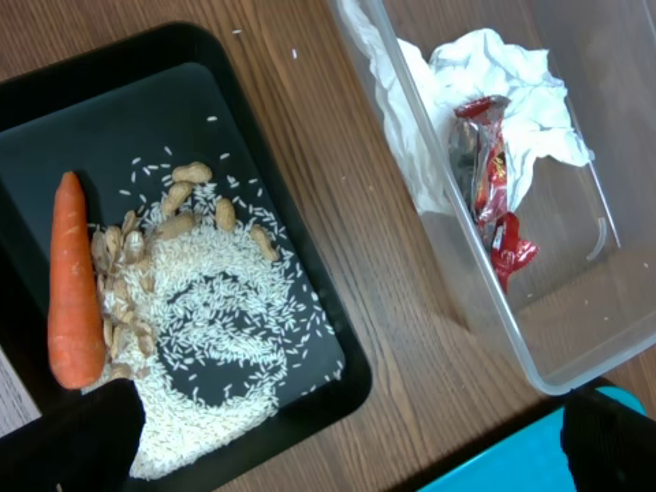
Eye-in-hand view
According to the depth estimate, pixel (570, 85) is 35cm from the camera.
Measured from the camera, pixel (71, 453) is 8cm away.
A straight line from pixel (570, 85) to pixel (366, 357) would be 28cm long.
